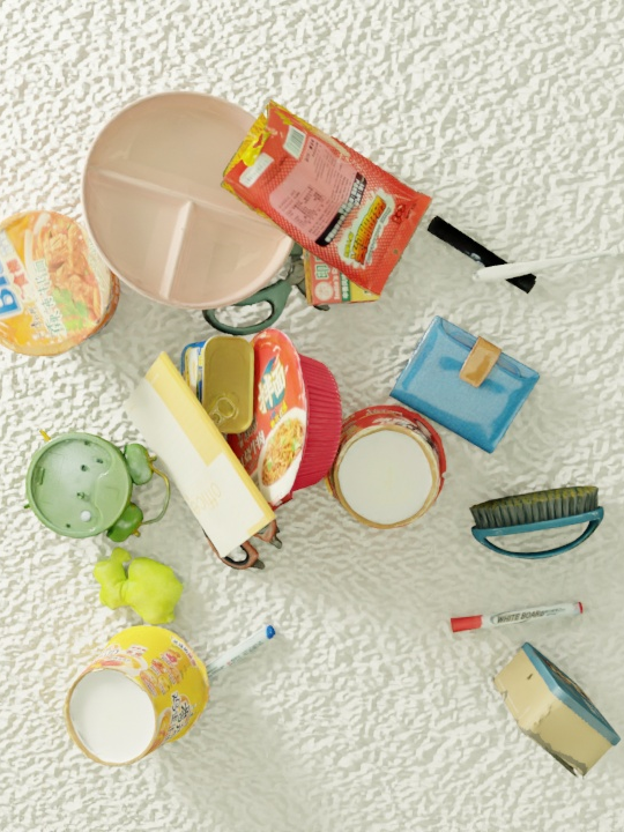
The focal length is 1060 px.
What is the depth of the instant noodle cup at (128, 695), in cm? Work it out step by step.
Edges: (186, 643), (86, 755)
Actual size across the view ~ 16.4 cm
Size in the image = sqrt((186 - 86)**2 + (755 - 643)**2) = 150 px
Distance = focal length * actual size / size in the image = 1060 * 16.4 / 150 = 115.9 cm
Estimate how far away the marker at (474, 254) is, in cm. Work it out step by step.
Edges: (430, 222), (533, 286)
Actual size across the view ~ 13.2 cm
Size in the image = sqrt((533 - 430)**2 + (286 - 222)**2) = 121 px
Distance = focal length * actual size / size in the image = 1060 * 13.2 / 121 = 115.6 cm
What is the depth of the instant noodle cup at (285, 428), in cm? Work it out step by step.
Edges: (311, 357), (272, 507)
Actual size across the view ~ 16.3 cm
Size in the image = sqrt((311 - 272)**2 + (507 - 357)**2) = 155 px
Distance = focal length * actual size / size in the image = 1060 * 16.3 / 155 = 111.5 cm
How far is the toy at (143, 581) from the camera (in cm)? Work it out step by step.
Edges: (94, 567), (178, 601)
Actual size across the view ~ 10.3 cm
Size in the image = sqrt((178 - 94)**2 + (601 - 567)**2) = 91 px
Distance = focal length * actual size / size in the image = 1060 * 10.3 / 91 = 120.0 cm
